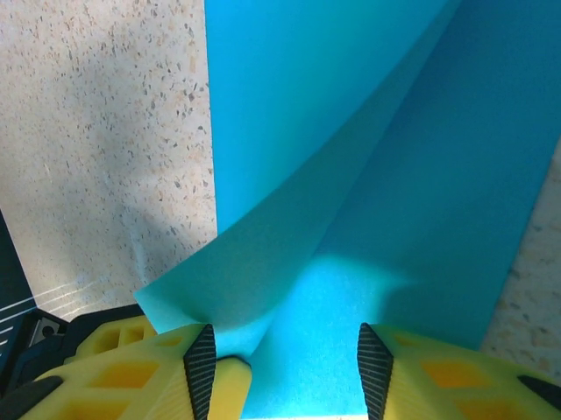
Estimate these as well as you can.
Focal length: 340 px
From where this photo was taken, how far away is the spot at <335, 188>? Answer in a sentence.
Relative to the camera, the spot at <335, 188> sits at a depth of 0.092 m.
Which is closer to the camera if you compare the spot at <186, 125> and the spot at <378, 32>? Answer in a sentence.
Of the spot at <186, 125> and the spot at <378, 32>, the one in front from the camera's view is the spot at <378, 32>.
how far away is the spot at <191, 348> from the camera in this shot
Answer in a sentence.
From the lens, the spot at <191, 348> is about 0.074 m away.
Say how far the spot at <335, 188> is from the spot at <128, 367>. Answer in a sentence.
The estimated distance from the spot at <128, 367> to the spot at <335, 188> is 0.064 m.
